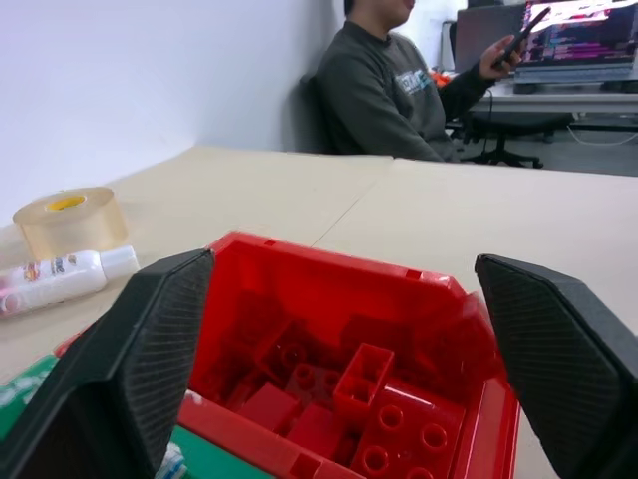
Are the camera and the spot at pixel (386, 324) more than 17cm apart? Reply YES or NO.
YES
Can you measure the spot at pixel (285, 301) to the spot at pixel (386, 324)? Answer in a sentence.
The spot at pixel (285, 301) and the spot at pixel (386, 324) are 7.0cm apart.
The spot at pixel (164, 342) and the spot at pixel (65, 208): which of them is farther from the lens? Answer in a sentence.
Given the spot at pixel (164, 342) and the spot at pixel (65, 208), the farther one from the lens is the spot at pixel (65, 208).
Give me the depth of the spot at pixel (254, 243). Answer in a sentence.
The camera sees the spot at pixel (254, 243) at a depth of 25.7cm.
depth from camera for the spot at pixel (285, 301)
Answer in a sentence.
From where the picture was taken, the spot at pixel (285, 301) is about 26.0cm away.
Need depth of the spot at pixel (419, 120) from the camera. Answer in a sentence.
In camera coordinates, the spot at pixel (419, 120) has a depth of 100.8cm.
Estimate depth: the spot at pixel (294, 349). Tell me briefly.
The depth of the spot at pixel (294, 349) is 24.5cm.
